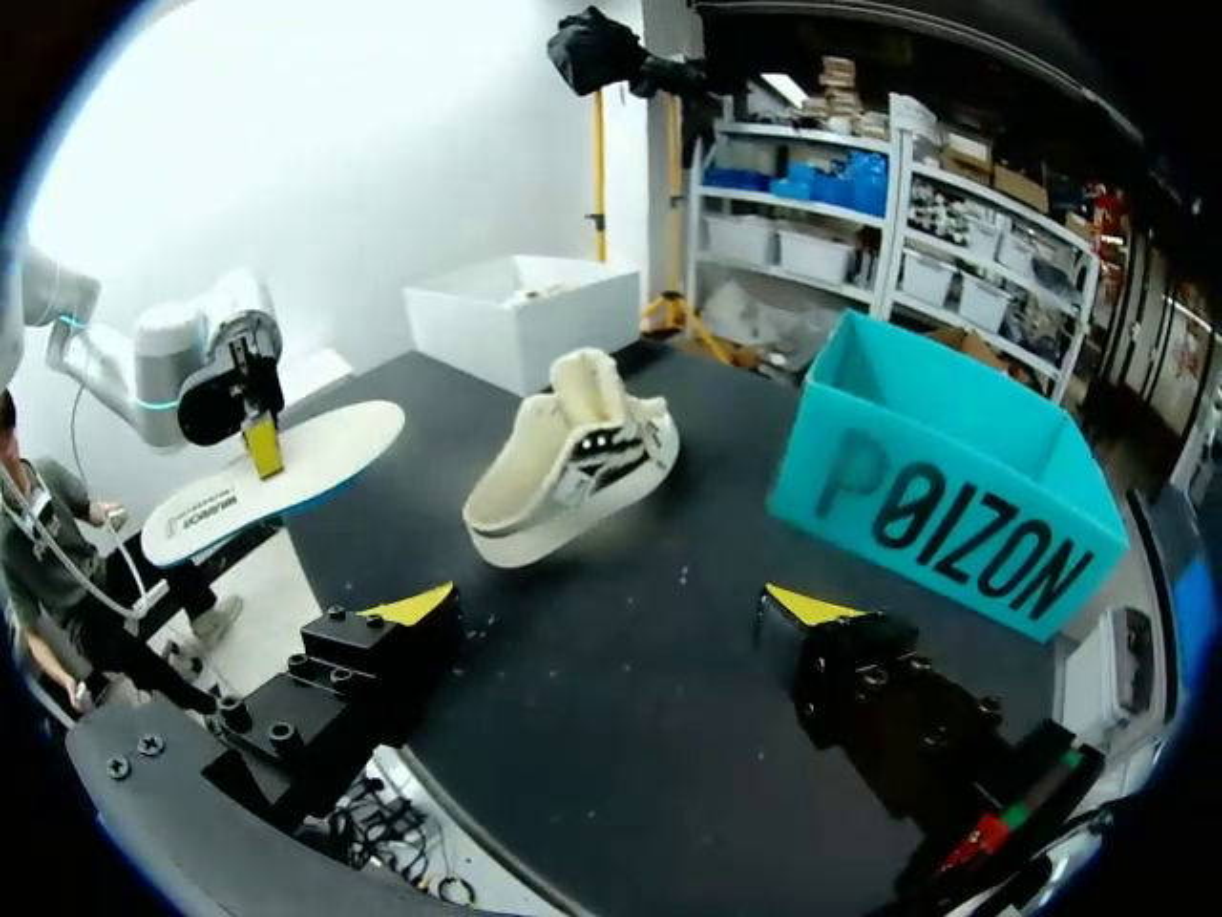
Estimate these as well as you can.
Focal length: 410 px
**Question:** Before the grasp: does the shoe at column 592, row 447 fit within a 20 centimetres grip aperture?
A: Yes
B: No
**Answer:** A: Yes

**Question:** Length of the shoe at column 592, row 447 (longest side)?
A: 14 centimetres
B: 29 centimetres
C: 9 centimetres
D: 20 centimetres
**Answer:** D: 20 centimetres

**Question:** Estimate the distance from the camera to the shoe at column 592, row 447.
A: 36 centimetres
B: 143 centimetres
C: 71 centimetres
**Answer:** A: 36 centimetres

